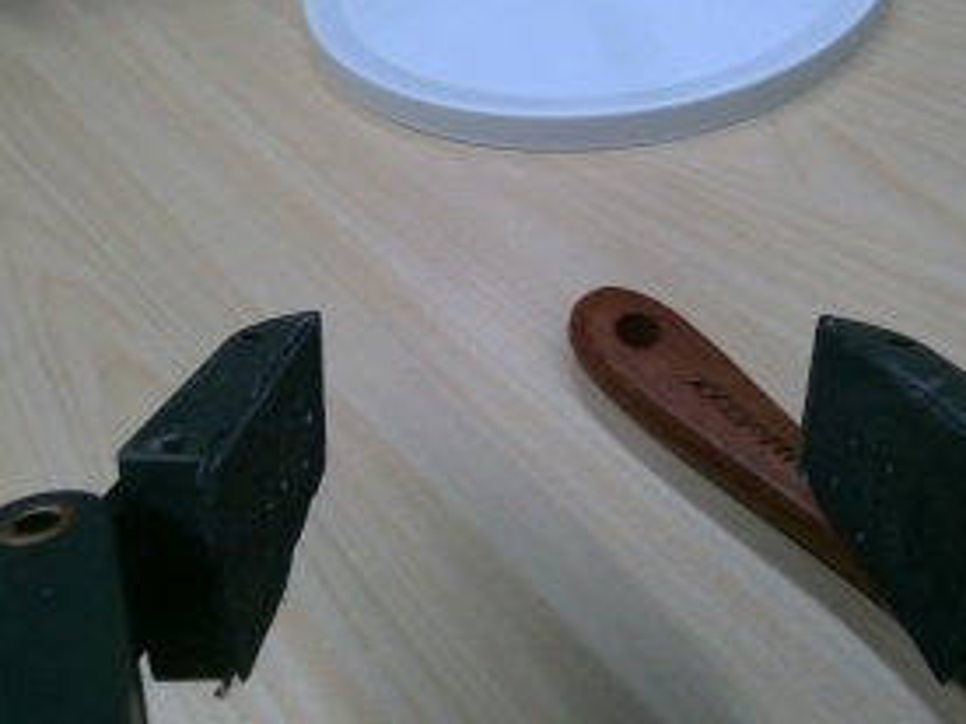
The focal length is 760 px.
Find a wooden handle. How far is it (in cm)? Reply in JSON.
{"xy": [694, 400], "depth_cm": 15.1}
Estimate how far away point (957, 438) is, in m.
0.07
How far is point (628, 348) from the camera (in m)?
0.16
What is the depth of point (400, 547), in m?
0.15
